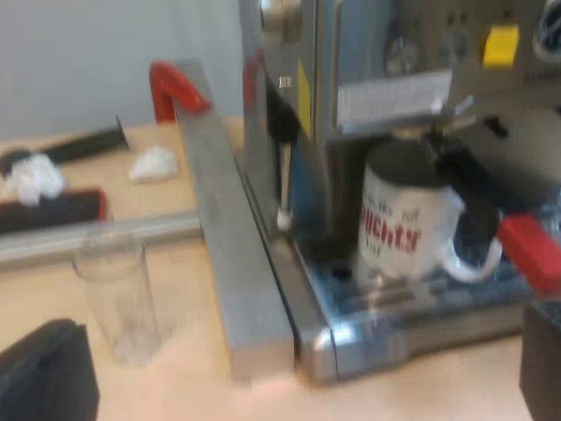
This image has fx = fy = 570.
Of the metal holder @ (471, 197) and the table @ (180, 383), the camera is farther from the table.
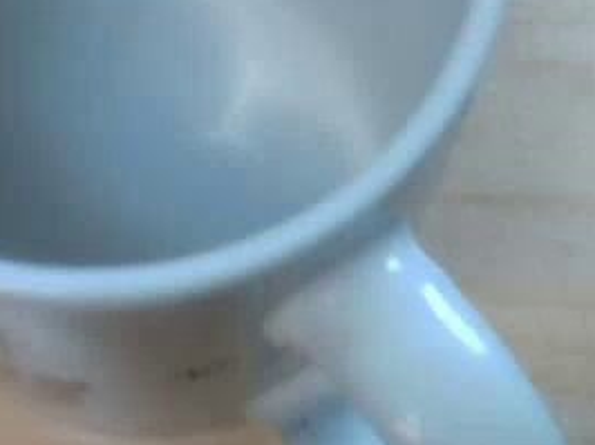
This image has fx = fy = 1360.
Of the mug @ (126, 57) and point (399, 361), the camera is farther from the mug @ (126, 57).
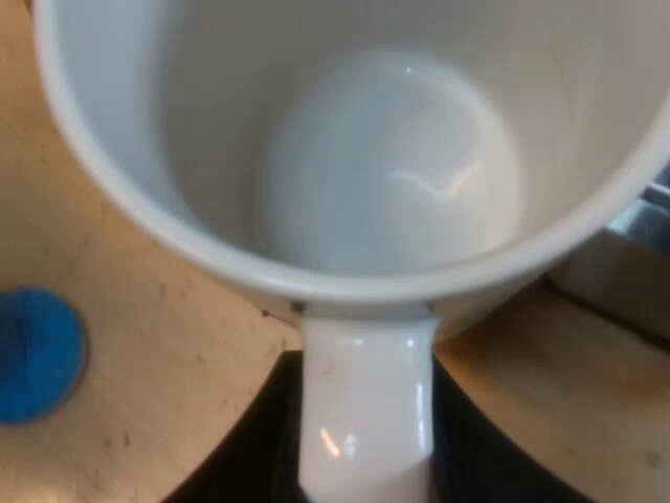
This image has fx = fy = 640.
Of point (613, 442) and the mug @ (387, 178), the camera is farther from point (613, 442).
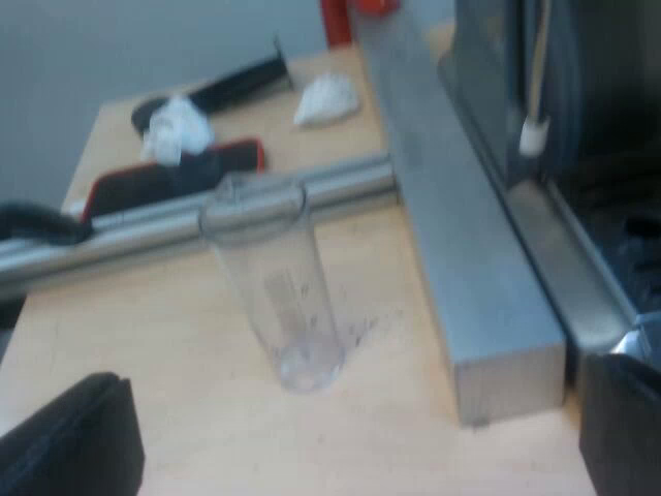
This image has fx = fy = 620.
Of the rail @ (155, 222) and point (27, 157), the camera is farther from point (27, 157).
